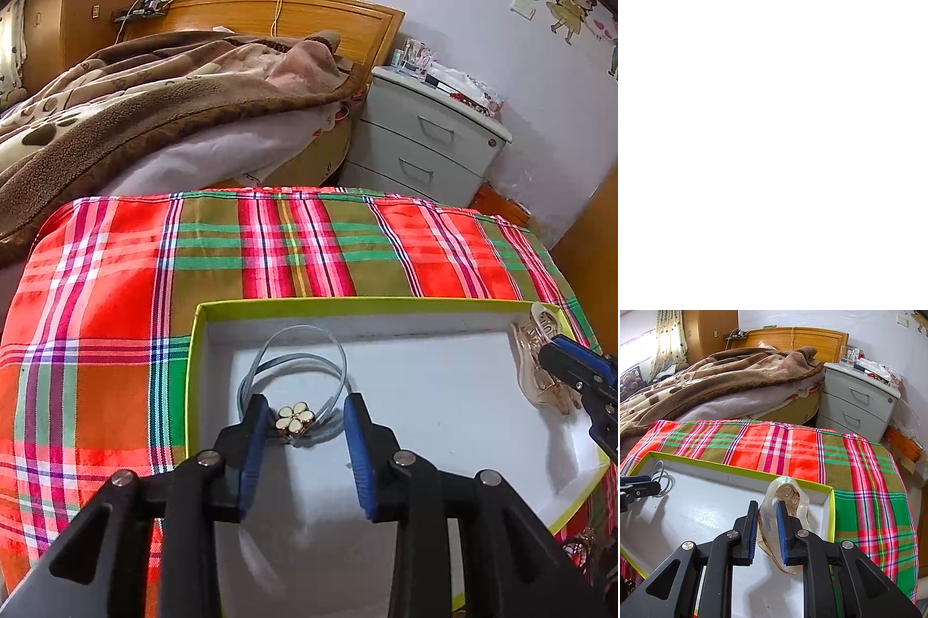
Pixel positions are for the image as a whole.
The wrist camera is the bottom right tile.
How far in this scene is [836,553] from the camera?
0.206 feet

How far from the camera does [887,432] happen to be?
691mm

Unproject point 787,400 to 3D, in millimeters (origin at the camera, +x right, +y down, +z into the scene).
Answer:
(64, -282, 607)

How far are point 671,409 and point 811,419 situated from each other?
2.304ft

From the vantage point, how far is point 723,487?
170 millimetres

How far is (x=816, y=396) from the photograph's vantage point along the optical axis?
710 mm

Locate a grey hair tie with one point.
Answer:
(666, 480)

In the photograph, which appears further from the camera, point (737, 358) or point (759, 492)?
point (737, 358)

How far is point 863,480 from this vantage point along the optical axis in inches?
7.15

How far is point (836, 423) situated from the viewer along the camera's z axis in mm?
726

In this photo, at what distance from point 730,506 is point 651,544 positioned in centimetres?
11.9

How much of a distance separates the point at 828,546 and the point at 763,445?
17.3cm

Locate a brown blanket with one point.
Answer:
[696, 381]

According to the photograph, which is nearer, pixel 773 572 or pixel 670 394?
pixel 773 572

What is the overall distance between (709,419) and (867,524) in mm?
478

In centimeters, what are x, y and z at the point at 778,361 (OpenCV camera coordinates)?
(3.6, -63.2, 74.4)

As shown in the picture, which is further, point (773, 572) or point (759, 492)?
point (759, 492)

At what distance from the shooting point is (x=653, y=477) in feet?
0.582

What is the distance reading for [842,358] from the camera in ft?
1.721

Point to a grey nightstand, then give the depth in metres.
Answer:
(857,400), 0.570 metres
